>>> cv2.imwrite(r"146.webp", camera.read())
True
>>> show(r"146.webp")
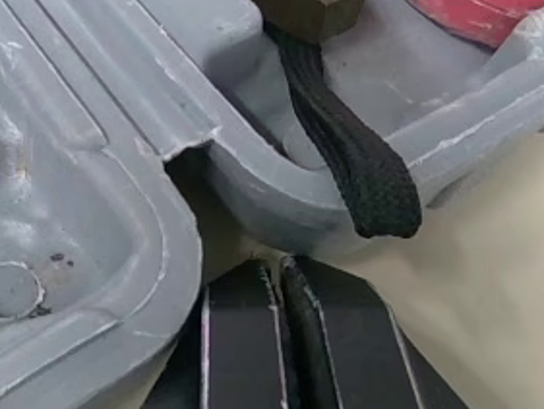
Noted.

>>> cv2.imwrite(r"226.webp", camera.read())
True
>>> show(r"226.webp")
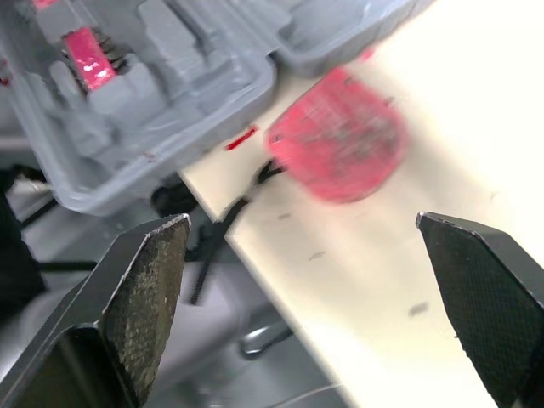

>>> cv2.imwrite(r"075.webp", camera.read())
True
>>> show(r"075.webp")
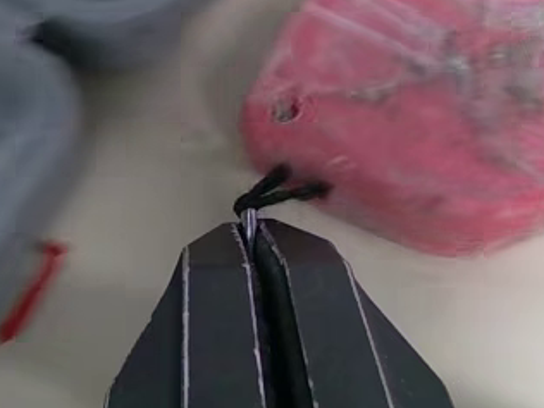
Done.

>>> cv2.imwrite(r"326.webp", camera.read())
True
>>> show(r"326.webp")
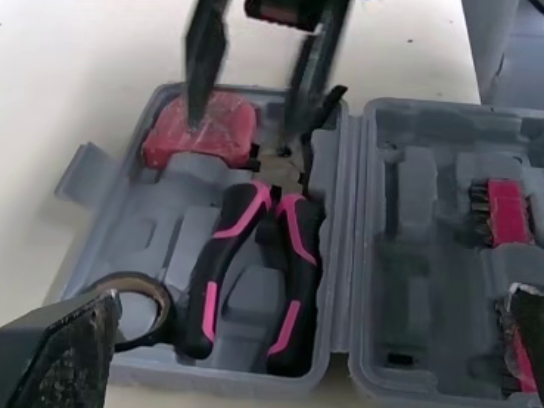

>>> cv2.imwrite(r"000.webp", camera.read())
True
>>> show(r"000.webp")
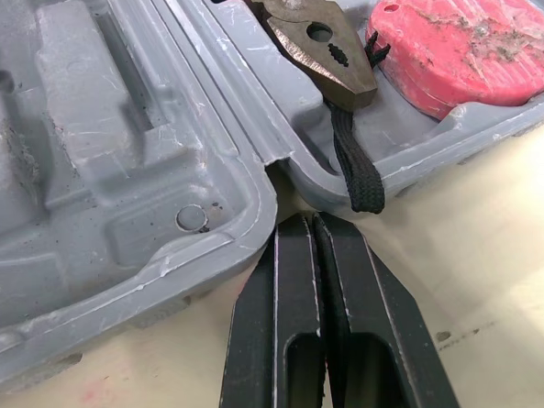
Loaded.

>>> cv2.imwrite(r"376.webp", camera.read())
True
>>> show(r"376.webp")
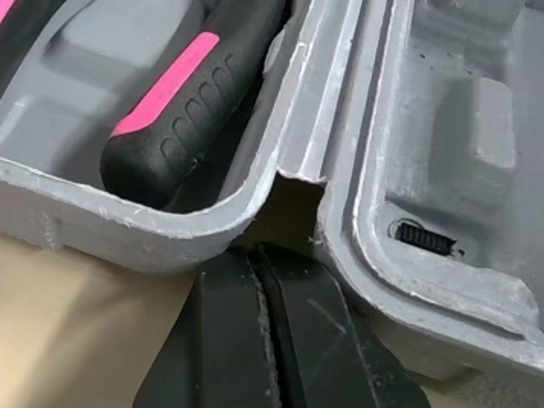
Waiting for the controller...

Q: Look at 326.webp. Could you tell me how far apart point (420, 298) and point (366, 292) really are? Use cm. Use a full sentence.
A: Measured point to point, point (420, 298) and point (366, 292) are 2.8 cm apart.
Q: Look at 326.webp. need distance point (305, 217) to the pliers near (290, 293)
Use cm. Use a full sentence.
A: Point (305, 217) and the pliers near (290, 293) sit about 4.5 cm from each other.
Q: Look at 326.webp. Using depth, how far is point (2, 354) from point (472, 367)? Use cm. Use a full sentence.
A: Point (472, 367) lies at a distance from point (2, 354) of about 20.8 cm.
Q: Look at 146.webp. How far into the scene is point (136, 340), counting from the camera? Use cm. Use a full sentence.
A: Measured from the camera, point (136, 340) is 7.3 cm away.
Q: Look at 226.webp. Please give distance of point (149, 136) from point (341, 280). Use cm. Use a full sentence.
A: From point (149, 136) to point (341, 280) it is 12.4 cm.
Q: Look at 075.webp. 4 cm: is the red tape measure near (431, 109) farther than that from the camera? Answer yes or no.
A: yes
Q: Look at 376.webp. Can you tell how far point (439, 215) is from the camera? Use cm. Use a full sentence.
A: The depth of point (439, 215) is 11.7 cm.
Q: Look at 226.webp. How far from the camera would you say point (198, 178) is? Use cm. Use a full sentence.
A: The distance between the lens and point (198, 178) is 17.4 cm.
